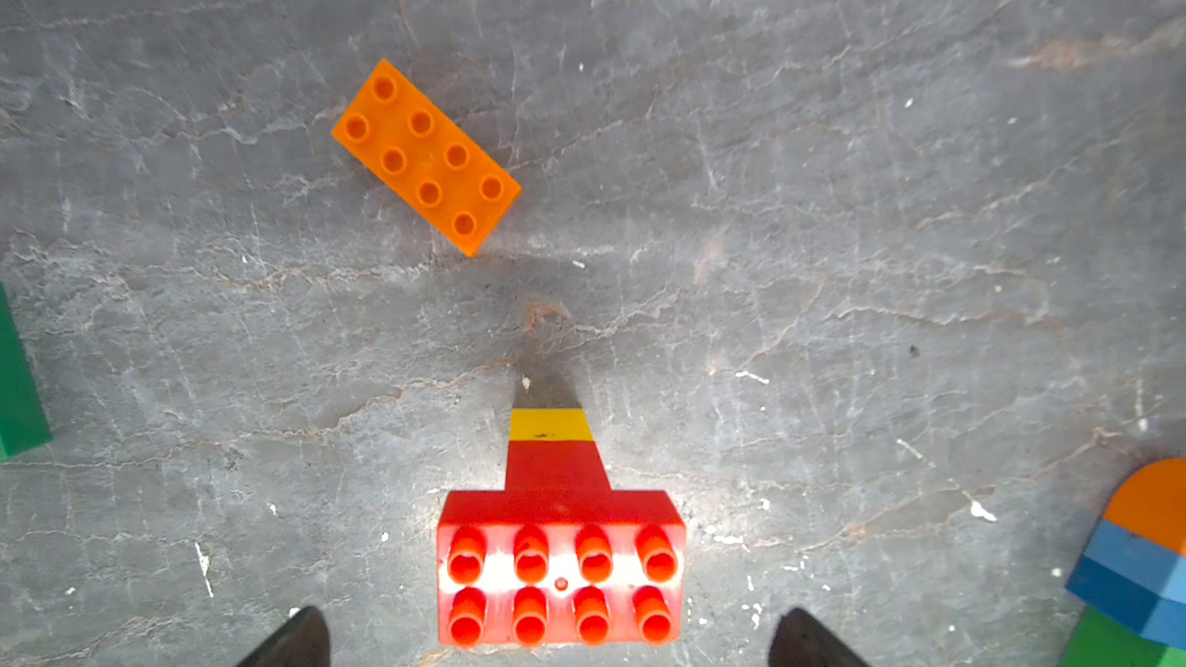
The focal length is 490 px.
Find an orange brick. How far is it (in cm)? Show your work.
Pixel: (394, 130)
Endpoints: (397, 193), (456, 126)
Span in pixels = sqrt((456 - 397)^2 + (193 - 126)^2) = 89 px
True span ≈ 3.1 cm
Depth = focal length * true span / span in pixels = 490 * 3.1 / 89 = 17.1 cm
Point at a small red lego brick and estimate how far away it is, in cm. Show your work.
Pixel: (561, 555)
Endpoints: (438, 528), (685, 528)
Span in pixels = 685 - 438 = 247 px
True span ≈ 6.3 cm
Depth = focal length * true span / span in pixels = 490 * 6.3 / 247 = 12.5 cm
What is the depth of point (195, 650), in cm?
22.6
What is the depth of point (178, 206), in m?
0.194
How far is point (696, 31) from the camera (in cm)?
19.4
